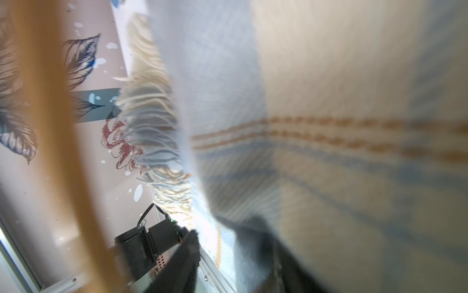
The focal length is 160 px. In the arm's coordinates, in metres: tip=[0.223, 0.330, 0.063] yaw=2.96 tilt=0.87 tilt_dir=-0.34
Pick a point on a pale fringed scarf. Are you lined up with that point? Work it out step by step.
Pale fringed scarf: at (143, 103)
Where the gripper would land if lowered straight down: (262, 218)
Gap right in the image ≈ -0.170 m
Gap up in the image ≈ 0.057 m
Image right, in the arm's axes = (cos(yaw), sin(yaw)) = (cos(2.96), sin(2.96)) = (-0.984, 0.181)
Image up, in the arm's axes = (-sin(yaw), cos(yaw)) = (-0.181, -0.984)
Move = gap right × image right + gap up × image up = -0.170 × (-0.984, 0.181) + 0.057 × (-0.181, -0.984) = (0.157, -0.087) m
New position = tip + move = (0.223, 0.330) + (0.157, -0.087) = (0.380, 0.243) m
Distance to move = √(0.157² + (-0.087)²) = 0.179 m
Lined up (within 0.02 m)? 0.179 ≥ 0.02, so no
